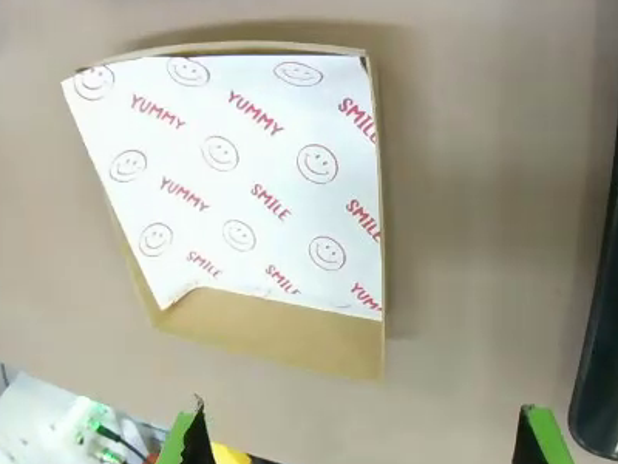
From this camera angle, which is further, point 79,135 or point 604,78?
point 79,135

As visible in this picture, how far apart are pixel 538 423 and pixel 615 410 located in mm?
120

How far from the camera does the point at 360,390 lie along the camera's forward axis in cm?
28.5

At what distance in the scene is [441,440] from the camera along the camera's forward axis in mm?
279

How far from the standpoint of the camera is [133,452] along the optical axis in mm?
704

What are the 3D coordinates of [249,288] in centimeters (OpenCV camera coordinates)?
(-3.0, 2.8, 27.9)

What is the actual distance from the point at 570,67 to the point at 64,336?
0.381 metres

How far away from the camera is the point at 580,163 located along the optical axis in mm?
178

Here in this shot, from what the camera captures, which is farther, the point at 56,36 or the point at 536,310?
the point at 56,36

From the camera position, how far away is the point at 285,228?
0.814ft

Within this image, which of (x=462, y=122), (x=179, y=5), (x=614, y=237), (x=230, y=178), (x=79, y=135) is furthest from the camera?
(x=79, y=135)

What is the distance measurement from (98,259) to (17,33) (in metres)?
0.140

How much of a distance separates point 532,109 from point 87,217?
24.3 cm

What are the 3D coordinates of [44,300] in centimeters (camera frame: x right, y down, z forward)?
(-19.7, 4.8, 38.3)

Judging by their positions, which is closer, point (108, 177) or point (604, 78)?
point (604, 78)

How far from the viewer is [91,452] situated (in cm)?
70.0

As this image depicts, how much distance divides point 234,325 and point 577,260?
164 millimetres

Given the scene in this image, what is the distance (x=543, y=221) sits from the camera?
0.195 m

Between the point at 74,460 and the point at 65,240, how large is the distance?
19.59 inches

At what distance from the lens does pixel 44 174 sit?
30.7 centimetres

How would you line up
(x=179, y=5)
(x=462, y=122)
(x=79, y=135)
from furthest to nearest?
(x=79, y=135) → (x=179, y=5) → (x=462, y=122)

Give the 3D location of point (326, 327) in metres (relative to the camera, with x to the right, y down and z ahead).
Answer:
(0.008, 0.044, 0.259)

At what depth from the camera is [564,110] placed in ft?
0.563
